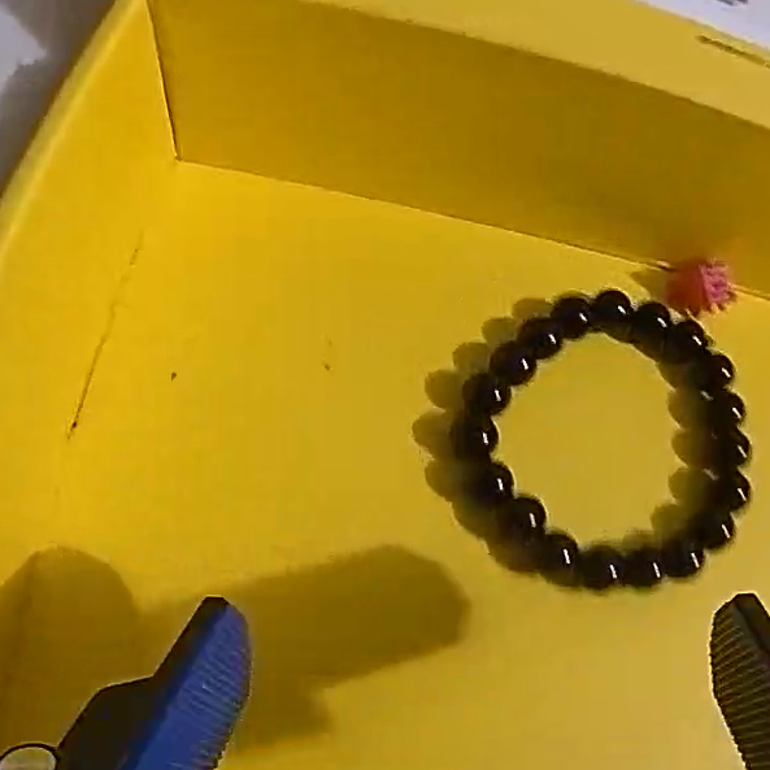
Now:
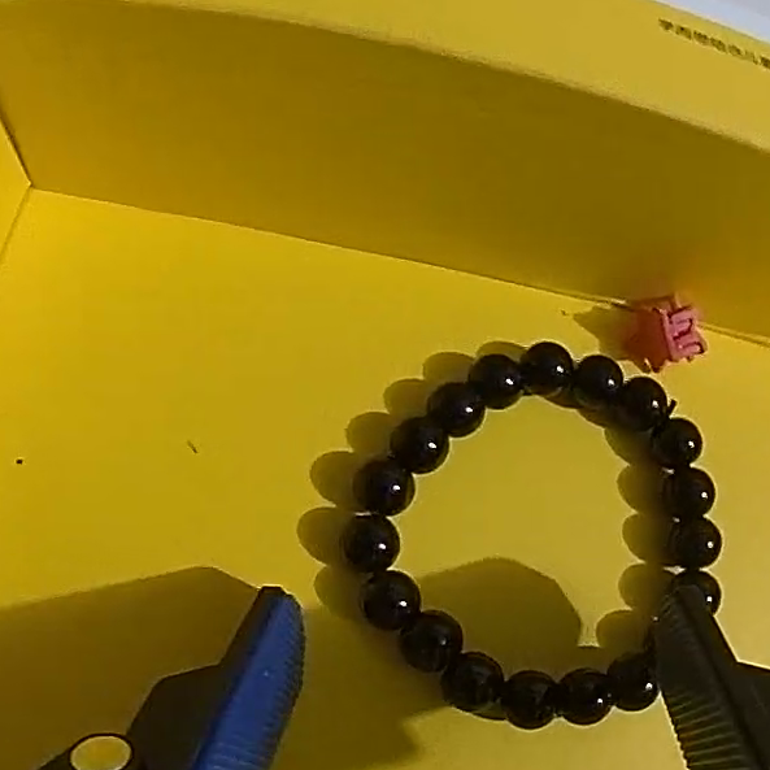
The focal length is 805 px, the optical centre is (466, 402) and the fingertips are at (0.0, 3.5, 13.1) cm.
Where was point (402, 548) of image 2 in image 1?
[500, 442]
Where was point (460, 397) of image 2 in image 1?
[545, 328]
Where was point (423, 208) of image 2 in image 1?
[507, 181]
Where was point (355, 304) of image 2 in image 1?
[449, 259]
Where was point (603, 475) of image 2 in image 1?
[655, 397]
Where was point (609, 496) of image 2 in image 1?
[660, 414]
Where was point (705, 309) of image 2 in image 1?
[735, 269]
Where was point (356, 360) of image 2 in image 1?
[455, 300]
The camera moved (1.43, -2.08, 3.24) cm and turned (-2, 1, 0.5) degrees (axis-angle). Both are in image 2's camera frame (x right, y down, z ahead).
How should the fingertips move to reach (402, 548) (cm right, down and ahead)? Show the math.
In image 1: (500, 442)
Lens distortion: small
With the camera's turn undone = (500, 442) rotated by (2, -1, -0.5) degrees = (486, 414)
Parallax in y = 414 - 548 = -134 px
Pixels from centre = 414 - 402 = 12 px
Depth = (focal length * move down - pixels from centre * move ahead) / parallax = (805 * (-2.08) - 12 * 3.24) / (-134) = (-1674.4 - 38.88) / (-134) = -1713.28 / (-134) = 12.8 cm
Right of the camera = (x - centre x) * depth / focal length = (402 - 466) * 12.8 / 805 = -1.0 cm
Down from the camera = (y - centre y) * depth / focal length = (548 - 402) * 12.8 / 805 = 2.3 cm
From the fingertips = (right, down, depth) - fingertips = (-1.0, 2.3, 12.8) - (0.0, 3.5, 13.1) = (-1.0, -1.2, -0.3) cm
If I closed now, would that point be between the fingertips? maybe
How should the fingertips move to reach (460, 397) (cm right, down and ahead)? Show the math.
In image 1: (545, 328)
Lens distortion: small
With the camera's turn undone = (545, 328) rotated by (2, -1, -0.5) degrees = (530, 299)
Parallax in y = 299 - 397 = -98 px
Pixels from centre = 299 - 402 = -103 px
Depth = (focal length * move down - pixels from centre * move ahead) / parallax = (805 * (-2.08) - (-103) * 3.24) / (-98) = (-1674.4 - (-333.72)) / (-98) = -1340.68 / (-98) = 13.7 cm
Right of the camera = (x - centre x) * depth / focal length = (460 - 466) * 13.7 / 805 = -0.1 cm
Down from the camera = (y - centre y) * depth / focal length = (397 - 402) * 13.7 / 805 = -0.1 cm
From the fingertips = (right, down, depth) - fingertips = (-0.1, -0.1, 13.7) - (0.0, 3.5, 13.1) = (-0.1, -3.6, 0.6) cm
If I closed now, would that point be between the fingertips? no
